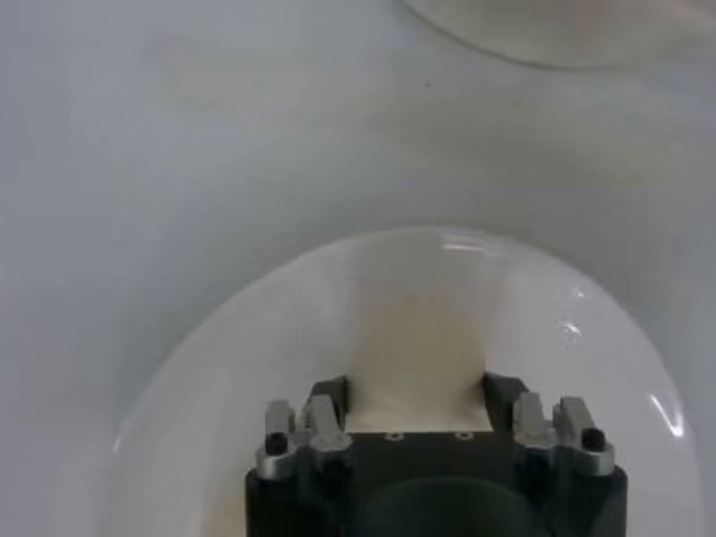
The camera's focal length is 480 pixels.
**Question:** What's the distance from my viewpoint to the cream-white steamed baozi at pixel 422,349?
(A) 132 millimetres (B) 237 millimetres (C) 424 millimetres
**Answer:** B

**Question:** What distance is the surface at 317,43 from the camera at?
(A) 441 millimetres (B) 257 millimetres
**Answer:** B

**Question:** Guess how far the surface at 156,305 is from the lens.
(A) 170 millimetres (B) 118 millimetres (C) 244 millimetres
**Answer:** C

